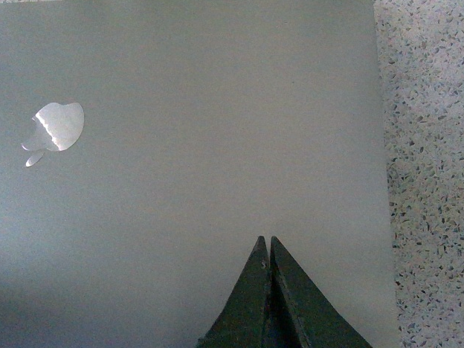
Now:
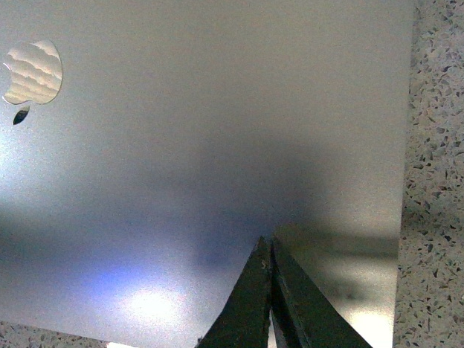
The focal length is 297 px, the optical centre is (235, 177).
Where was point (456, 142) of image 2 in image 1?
[403, 212]
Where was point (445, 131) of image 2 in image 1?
[395, 203]
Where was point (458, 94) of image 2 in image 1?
[403, 177]
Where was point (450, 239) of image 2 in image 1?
[400, 283]
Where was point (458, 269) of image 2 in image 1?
[406, 306]
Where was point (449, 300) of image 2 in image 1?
[400, 330]
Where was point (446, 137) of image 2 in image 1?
[396, 208]
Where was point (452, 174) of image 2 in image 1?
[400, 235]
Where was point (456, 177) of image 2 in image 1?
[403, 238]
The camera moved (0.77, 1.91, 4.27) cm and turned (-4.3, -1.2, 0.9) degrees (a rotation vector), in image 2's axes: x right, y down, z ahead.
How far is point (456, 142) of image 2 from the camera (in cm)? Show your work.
Match in image 1: (403, 212)
Lens distortion: small
With the camera's turn undone = (403, 212) rotated by (4.3, 1.2, -0.9) degrees = (411, 187)
Shift in x = 411 − 456 = -45 px
Pixels from centre = 411 − 235 = 176 px
Depth = (focal length × move right − pixels from centre × move ahead) ÷ shift = (297 × 0.77 − 176 × 4.27) ÷ (-45) = (228.69 − 751.52) ÷ (-45) = -522.83 ÷ (-45) = 11.6 cm
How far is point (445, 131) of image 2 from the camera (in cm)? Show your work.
Match in image 1: (395, 203)
Lens distortion: small
With the camera's turn undone = (395, 203) rotated by (4.3, 1.2, -0.9) degrees = (403, 178)
Shift in y = 178 − 131 = 47 px
Pixels from centre = 178 − 177 = 1 px
Depth = (focal length × move down − pixels from centre × move ahead) ÷ shift = (297 × 1.91 − 1 × 4.27) ÷ 47 = (567.27 − 4.27) ÷ 47 = 563 ÷ 47 = 12.0 cm
